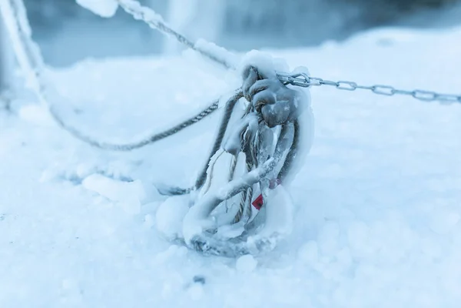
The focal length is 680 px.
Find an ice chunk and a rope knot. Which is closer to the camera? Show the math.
Ice chunk: at (117, 191), depth ≈ 147.5 cm
Rope knot: at (270, 97), depth ≈ 123.1 cm
Comparison: 123.1 < 147.5
Closer to the camera: rope knot
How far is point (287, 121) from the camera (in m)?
1.26
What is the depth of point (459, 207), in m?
1.39
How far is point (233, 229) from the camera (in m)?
1.32
